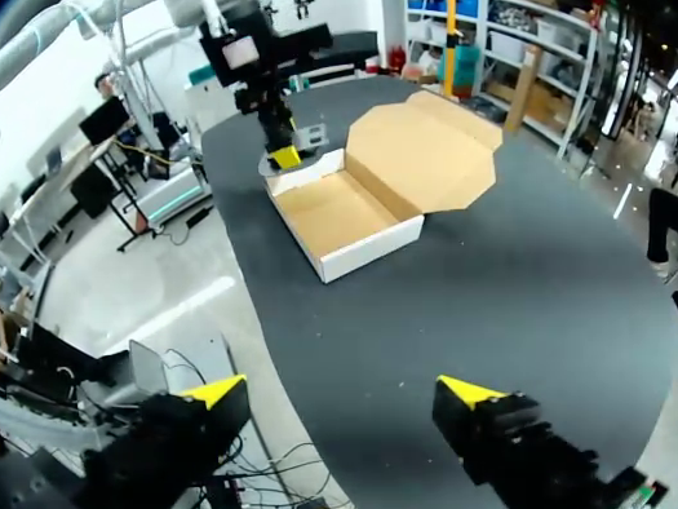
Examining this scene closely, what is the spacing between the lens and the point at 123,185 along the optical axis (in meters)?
1.390

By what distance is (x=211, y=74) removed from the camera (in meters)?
2.032

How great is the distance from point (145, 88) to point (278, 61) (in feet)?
9.714

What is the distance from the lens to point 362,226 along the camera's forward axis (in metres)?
0.373

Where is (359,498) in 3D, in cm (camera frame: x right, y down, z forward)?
(2.0, 22.5, 17.6)

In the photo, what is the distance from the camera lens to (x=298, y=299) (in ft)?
1.037

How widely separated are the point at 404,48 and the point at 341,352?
3989mm

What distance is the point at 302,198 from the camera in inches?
16.63

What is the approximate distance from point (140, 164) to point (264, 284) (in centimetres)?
235.2

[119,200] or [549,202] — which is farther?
[119,200]

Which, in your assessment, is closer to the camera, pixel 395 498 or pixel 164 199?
pixel 395 498

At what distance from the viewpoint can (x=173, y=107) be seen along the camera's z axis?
227.5 centimetres

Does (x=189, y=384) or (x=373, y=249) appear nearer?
(x=373, y=249)

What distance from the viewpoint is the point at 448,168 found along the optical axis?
327 millimetres

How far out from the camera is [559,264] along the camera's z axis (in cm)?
30.8

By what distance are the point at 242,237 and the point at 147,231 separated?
5.782ft

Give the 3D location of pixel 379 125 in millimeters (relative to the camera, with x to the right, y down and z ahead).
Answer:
(66, -216, 414)

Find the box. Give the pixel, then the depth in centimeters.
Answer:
(359, 253), 31.3 centimeters
